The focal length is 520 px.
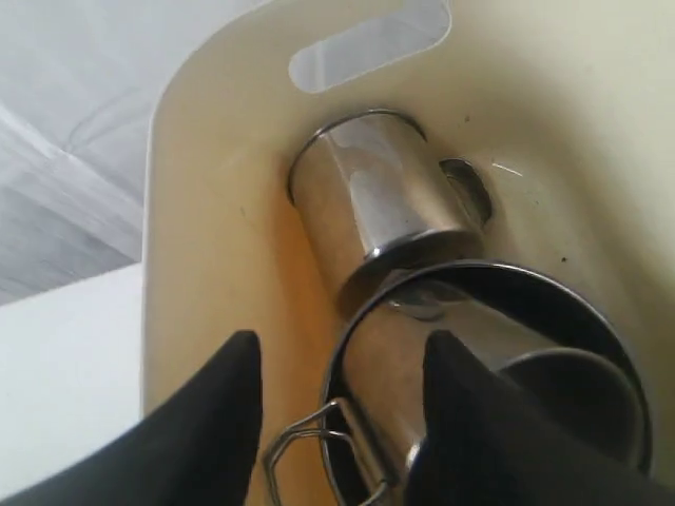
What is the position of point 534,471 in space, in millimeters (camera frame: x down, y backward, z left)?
(30, -66, -25)

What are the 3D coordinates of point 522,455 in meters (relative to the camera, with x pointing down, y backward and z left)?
(0.030, -0.070, -0.025)

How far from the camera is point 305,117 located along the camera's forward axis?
261 millimetres

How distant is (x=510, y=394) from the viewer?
3.49 inches

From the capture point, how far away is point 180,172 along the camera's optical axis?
0.201 meters

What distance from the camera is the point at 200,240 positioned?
0.631 ft

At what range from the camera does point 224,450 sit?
0.086 metres

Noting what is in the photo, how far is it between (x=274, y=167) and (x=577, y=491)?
8.68 inches

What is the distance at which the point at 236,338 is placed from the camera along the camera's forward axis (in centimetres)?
10.9

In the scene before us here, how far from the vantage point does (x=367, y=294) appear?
24.0cm

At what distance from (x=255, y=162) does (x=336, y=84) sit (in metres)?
0.056

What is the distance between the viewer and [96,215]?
1.362 feet

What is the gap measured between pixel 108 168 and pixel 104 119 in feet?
0.156

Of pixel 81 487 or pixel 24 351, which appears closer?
pixel 81 487

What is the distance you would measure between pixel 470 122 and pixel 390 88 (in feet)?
0.180

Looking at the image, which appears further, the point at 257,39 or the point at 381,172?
the point at 381,172

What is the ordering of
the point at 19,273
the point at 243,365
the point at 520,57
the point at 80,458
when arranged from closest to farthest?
the point at 243,365 → the point at 520,57 → the point at 80,458 → the point at 19,273

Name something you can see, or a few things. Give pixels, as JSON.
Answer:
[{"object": "steel bowl", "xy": [548, 300]}, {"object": "steel mug", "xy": [401, 369]}]
